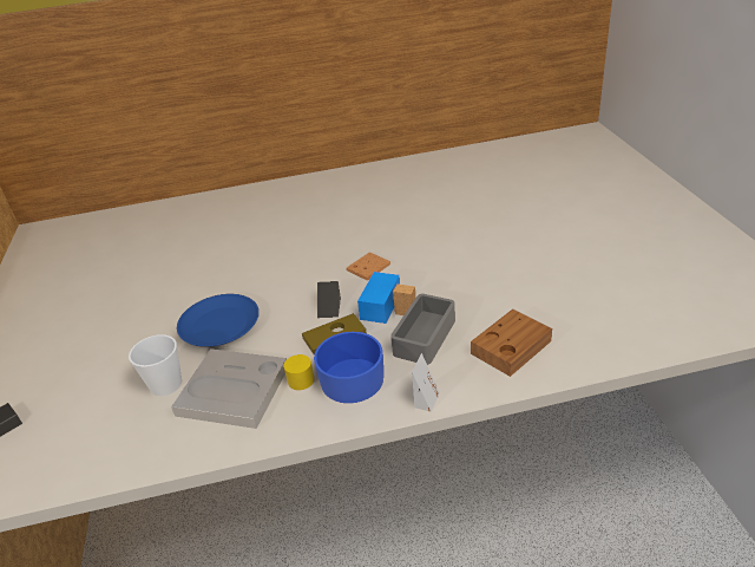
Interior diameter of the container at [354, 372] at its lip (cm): 10.4
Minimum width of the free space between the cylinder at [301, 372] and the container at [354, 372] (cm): 0.9
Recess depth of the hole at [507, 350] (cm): 1.3
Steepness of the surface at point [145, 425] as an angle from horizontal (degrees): 0
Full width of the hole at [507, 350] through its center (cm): 2.7
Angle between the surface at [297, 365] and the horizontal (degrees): 1
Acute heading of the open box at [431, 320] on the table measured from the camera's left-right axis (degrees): 64
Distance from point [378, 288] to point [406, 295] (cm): 6.2
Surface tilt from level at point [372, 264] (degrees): 0
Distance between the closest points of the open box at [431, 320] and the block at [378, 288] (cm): 4.5
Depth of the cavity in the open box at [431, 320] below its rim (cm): 3.6
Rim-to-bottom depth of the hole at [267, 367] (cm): 0.9
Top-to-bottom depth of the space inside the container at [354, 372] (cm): 5.6
